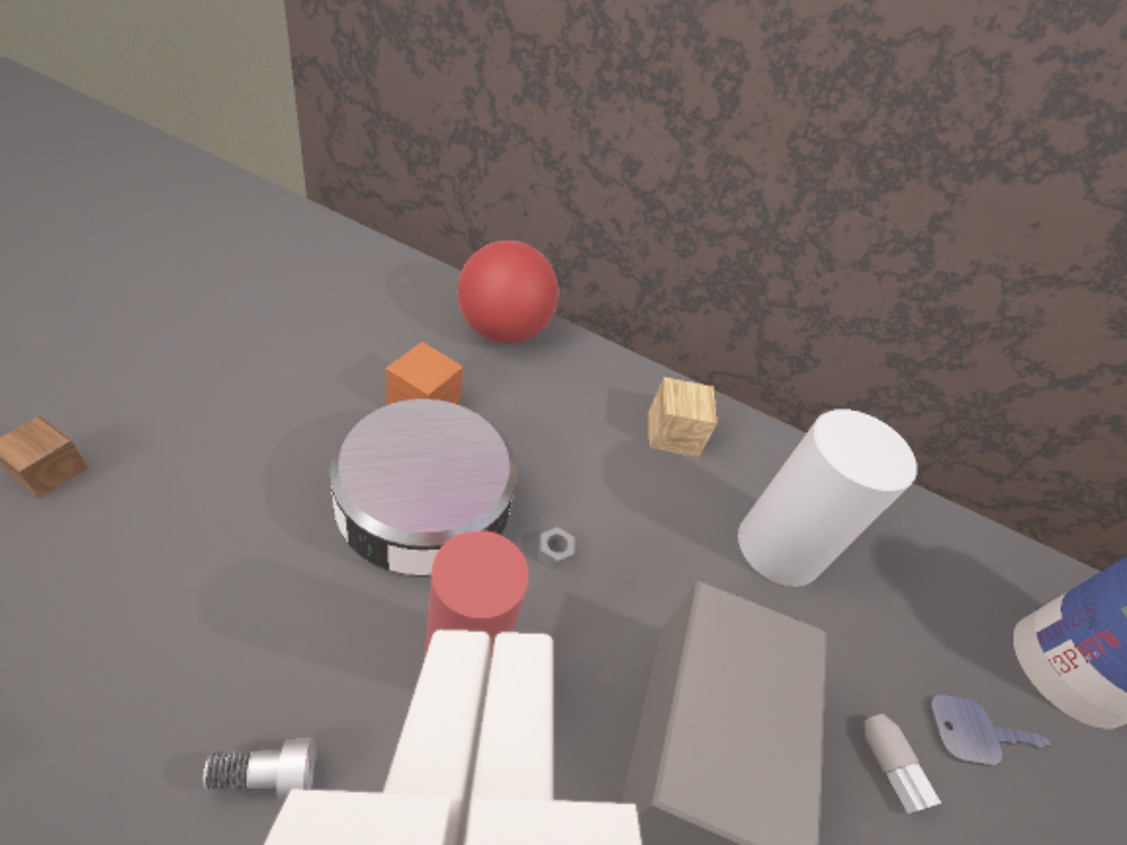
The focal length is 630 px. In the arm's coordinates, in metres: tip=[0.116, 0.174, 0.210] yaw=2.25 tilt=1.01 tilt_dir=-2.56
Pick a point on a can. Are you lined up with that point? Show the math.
Can: at (419, 482)
Spot straight below the gripper: (453, 808)
Error right in the picture ≈ -0.032 m
Error up in the picture ≈ 0.118 m
Picture right, in the arm's axes = (cos(yaw), sin(yaw)) = (cos(2.25), sin(2.25)) = (-0.628, 0.778)
Picture up, in the arm's axes = (-sin(yaw), cos(yaw)) = (-0.778, -0.628)
Move = error right × picture right + error up × picture up = -0.032 × (-0.628, 0.778) + 0.118 × (-0.778, -0.628) = (-0.072, -0.099) m
Target = tip + move = (0.116, 0.174) + (-0.072, -0.099) = (0.044, 0.075) m
Distance to move = √((-0.072)² + (-0.099)²) = 0.122 m
Lined up (within 0.02 m)? 0.122 ≥ 0.02, so no
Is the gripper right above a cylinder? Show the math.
Cylinder: at (476, 585)
Spot straight below the gripper: (453, 808)
Error right in the picture ≈ -0.004 m
Error up in the picture ≈ 0.047 m
Picture right, in the arm's axes = (cos(yaw), sin(yaw)) = (cos(2.25), sin(2.25)) = (-0.628, 0.778)
Picture up, in the arm's axes = (-sin(yaw), cos(yaw)) = (-0.778, -0.628)
Move = error right × picture right + error up × picture up = -0.004 × (-0.628, 0.778) + 0.047 × (-0.778, -0.628) = (-0.034, -0.033) m
Target = tip + move = (0.116, 0.174) + (-0.034, -0.033) = (0.082, 0.141) m
Distance to move = √((-0.034)² + (-0.033)²) = 0.047 m
Lined up (within 0.02 m)? 0.047 ≥ 0.02, so no
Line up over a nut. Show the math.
Nut: at (552, 556)
Spot straight below the gripper: (453, 808)
Error right in the picture ≈ 0.033 m
Error up in the picture ≈ 0.104 m
Picture right, in the arm's axes = (cos(yaw), sin(yaw)) = (cos(2.25), sin(2.25)) = (-0.628, 0.778)
Picture up, in the arm's axes = (-sin(yaw), cos(yaw)) = (-0.778, -0.628)
Move = error right × picture right + error up × picture up = 0.033 × (-0.628, 0.778) + 0.104 × (-0.778, -0.628) = (-0.102, -0.040) m
Target = tip + move = (0.116, 0.174) + (-0.102, -0.040) = (0.014, 0.134) m
Distance to move = √((-0.102)² + (-0.040)²) = 0.110 m
Lined up before the move (within 0.02 m)? 0.110 ≥ 0.02, so no
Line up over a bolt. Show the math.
Bolt: at (263, 769)
Spot straight below the gripper: (453, 808)
Error right in the picture ≈ -0.067 m
Error up in the picture ≈ 0.004 m
Picture right, in the arm's axes = (cos(yaw), sin(yaw)) = (cos(2.25), sin(2.25)) = (-0.628, 0.778)
Picture up, in the arm's axes = (-sin(yaw), cos(yaw)) = (-0.778, -0.628)
Move = error right × picture right + error up × picture up = -0.067 × (-0.628, 0.778) + 0.004 × (-0.778, -0.628) = (0.039, -0.055) m
Target = tip + move = (0.116, 0.174) + (0.039, -0.055) = (0.155, 0.119) m
Distance to move = √(0.039² + (-0.055)²) = 0.067 m
Lined up before the move (within 0.02 m)? 0.067 ≥ 0.02, so no
